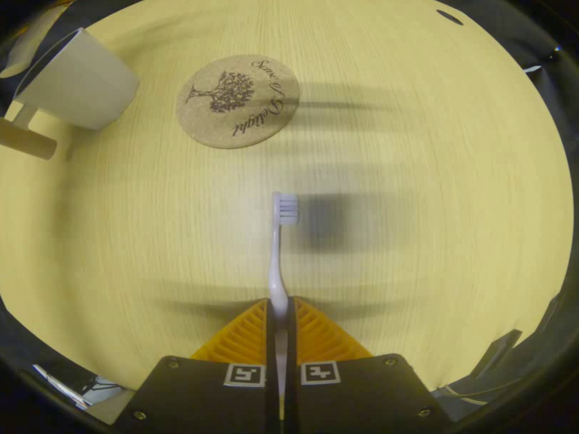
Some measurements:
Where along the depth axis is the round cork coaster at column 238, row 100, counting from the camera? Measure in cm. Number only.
13.3
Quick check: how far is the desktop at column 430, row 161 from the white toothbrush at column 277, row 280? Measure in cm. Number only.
13.4
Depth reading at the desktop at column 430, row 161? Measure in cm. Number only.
13.6
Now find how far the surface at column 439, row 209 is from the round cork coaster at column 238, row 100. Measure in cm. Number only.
15.5
